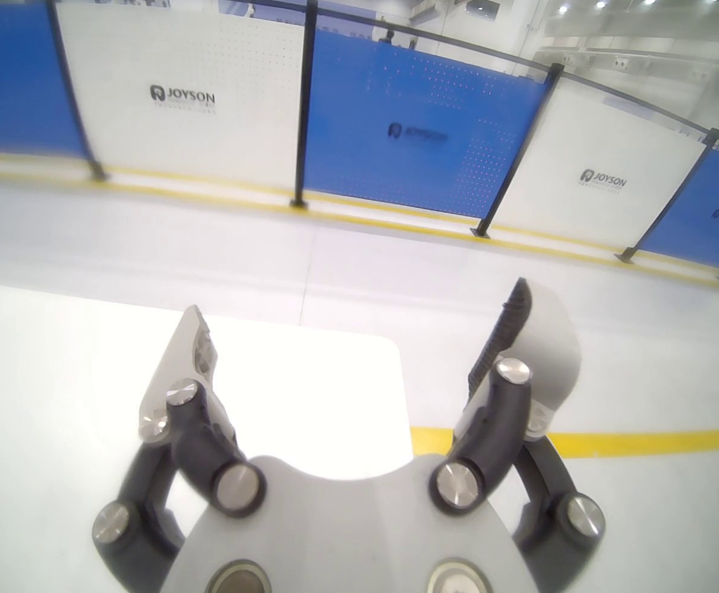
Question: Could you tell me how far apart the point at (173, 209) and the grey floor at (398, 267) really are?
A. 0.76 m
B. 1.43 m
Answer: B

Question: Give me the depth of the grey floor at (398, 267).
A. 1.71 m
B. 3.77 m
Answer: A

Question: How far does the point at (389, 82) lie from the point of view of this shot?
A. 0.28 m
B. 0.50 m
C. 1.61 m
D. 0.90 m
Answer: C

Question: Give me the depth of the point at (173, 209).
A. 3.48 m
B. 0.87 m
C. 1.74 m
Answer: C

Question: How far from the camera would you say the point at (447, 136) is?
A. 0.83 m
B. 1.82 m
Answer: B

